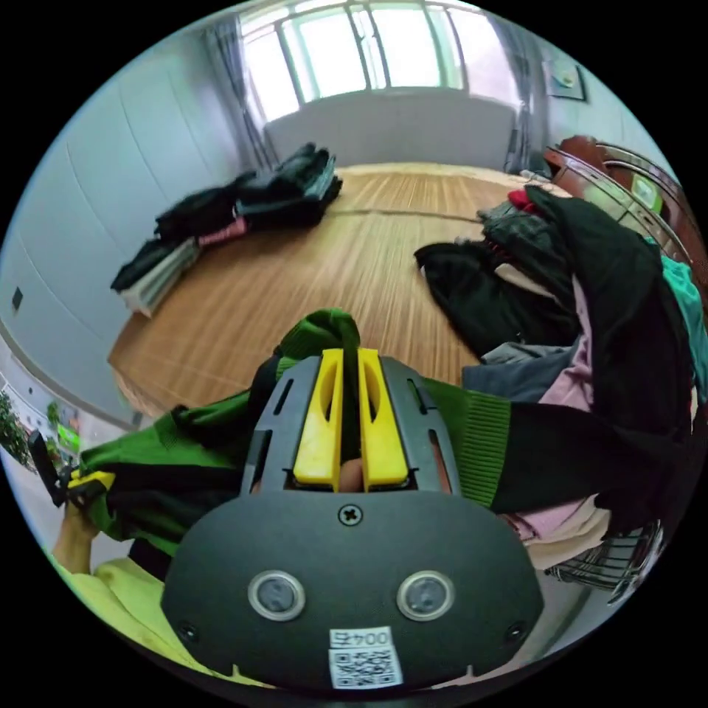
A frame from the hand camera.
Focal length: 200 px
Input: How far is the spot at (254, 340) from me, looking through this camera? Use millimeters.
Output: approximately 461 millimeters
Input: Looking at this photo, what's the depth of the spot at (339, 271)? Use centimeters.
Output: approximately 53.3 centimeters
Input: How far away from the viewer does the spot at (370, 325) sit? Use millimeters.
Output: approximately 428 millimeters
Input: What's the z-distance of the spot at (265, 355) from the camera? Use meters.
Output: approximately 0.433 meters
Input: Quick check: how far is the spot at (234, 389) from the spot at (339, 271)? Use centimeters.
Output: approximately 40.2 centimeters
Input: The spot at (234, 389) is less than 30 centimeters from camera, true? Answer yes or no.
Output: no
